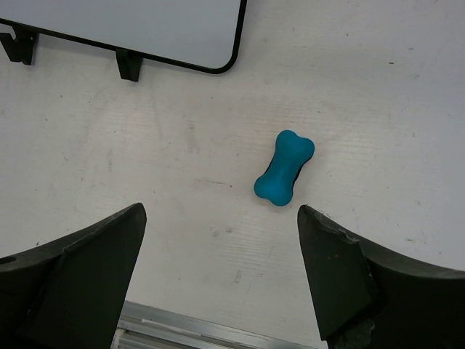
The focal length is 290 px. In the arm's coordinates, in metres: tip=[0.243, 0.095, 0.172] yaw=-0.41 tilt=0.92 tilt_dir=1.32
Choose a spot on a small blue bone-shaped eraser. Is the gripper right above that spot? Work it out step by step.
Small blue bone-shaped eraser: at (284, 168)
Spot straight below the gripper: (257, 197)
Error right in the image ≈ 0.029 m
Error up in the image ≈ 0.030 m
Image right, in the arm's axes = (cos(yaw), sin(yaw)) = (cos(-0.41), sin(-0.41)) = (0.917, -0.399)
Image up, in the arm's axes = (-sin(yaw), cos(yaw)) = (0.399, 0.917)
Move = error right · image right + error up · image up = 0.029 · (0.917, -0.399) + 0.030 · (0.399, 0.917) = (0.039, 0.016) m
Goal = tip + move = (0.243, 0.095) + (0.039, 0.016) = (0.282, 0.111) m
Length of the move = √(0.039² + 0.016²) = 0.042 m
Lined up (within 0.02 m)? 0.042 ≥ 0.02, so no
